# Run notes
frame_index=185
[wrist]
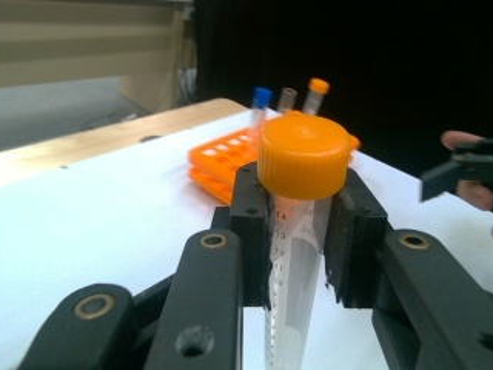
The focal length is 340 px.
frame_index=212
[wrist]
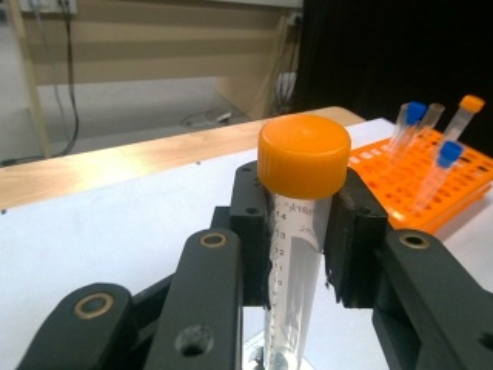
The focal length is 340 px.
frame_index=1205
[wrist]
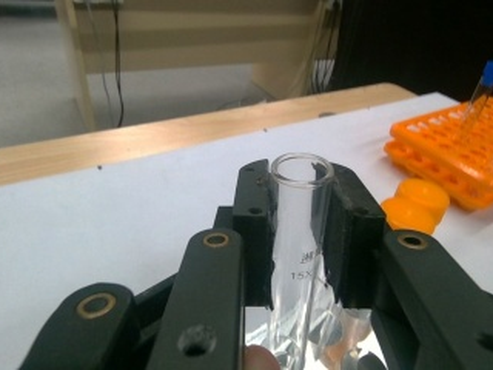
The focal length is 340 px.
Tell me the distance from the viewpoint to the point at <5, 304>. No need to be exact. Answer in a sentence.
The photo places the point at <5, 304> at a depth of 21 centimetres.
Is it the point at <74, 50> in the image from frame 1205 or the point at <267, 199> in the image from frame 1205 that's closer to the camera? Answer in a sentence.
From the camera's viewpoint, the closer of the point at <74, 50> in the image from frame 1205 and the point at <267, 199> in the image from frame 1205 is the point at <267, 199> in the image from frame 1205.
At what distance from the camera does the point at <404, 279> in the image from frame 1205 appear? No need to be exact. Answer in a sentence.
The point at <404, 279> in the image from frame 1205 lies at roughly 6 centimetres from the camera.
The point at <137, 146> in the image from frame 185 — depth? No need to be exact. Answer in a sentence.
Relative to the camera, the point at <137, 146> in the image from frame 185 sits at a depth of 47 centimetres.
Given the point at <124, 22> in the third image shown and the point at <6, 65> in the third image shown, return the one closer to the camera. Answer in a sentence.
Comparing how far the point at <124, 22> in the third image shown and the point at <6, 65> in the third image shown are from the camera, the nearer is the point at <124, 22> in the third image shown.
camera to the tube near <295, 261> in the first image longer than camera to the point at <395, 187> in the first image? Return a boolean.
False
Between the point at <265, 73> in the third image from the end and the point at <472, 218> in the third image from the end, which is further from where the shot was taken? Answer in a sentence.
Of the point at <472, 218> in the third image from the end and the point at <265, 73> in the third image from the end, the one farther from the camera is the point at <265, 73> in the third image from the end.
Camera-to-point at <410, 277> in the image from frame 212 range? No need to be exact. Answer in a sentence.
The point at <410, 277> in the image from frame 212 is at a depth of 6 centimetres.
